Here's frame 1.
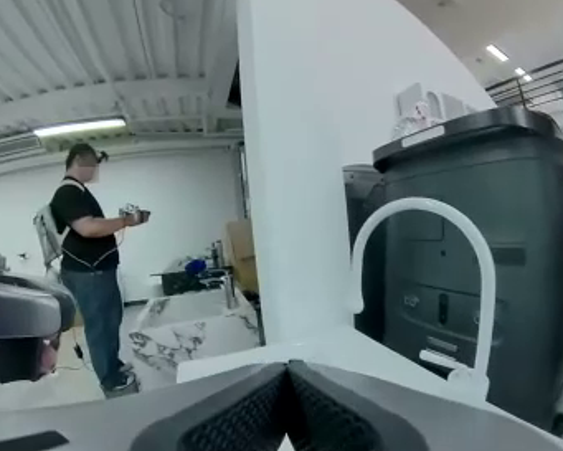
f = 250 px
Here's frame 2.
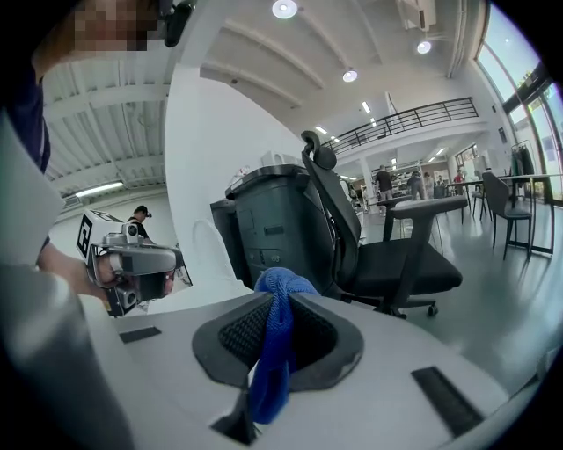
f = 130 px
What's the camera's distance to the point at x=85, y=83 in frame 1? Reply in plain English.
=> 219.6 cm, roughly.
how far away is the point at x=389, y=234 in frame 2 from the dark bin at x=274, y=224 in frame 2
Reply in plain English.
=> About 77.8 cm, straight-line.
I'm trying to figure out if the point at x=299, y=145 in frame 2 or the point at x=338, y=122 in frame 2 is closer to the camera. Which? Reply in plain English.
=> The point at x=299, y=145 in frame 2 is closer.
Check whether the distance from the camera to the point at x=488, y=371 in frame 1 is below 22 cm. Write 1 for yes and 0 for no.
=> 0
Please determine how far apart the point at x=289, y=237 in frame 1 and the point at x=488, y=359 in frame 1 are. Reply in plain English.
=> I get 50.6 cm.
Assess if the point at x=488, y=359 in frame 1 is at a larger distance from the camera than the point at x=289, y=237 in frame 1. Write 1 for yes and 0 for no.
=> 0
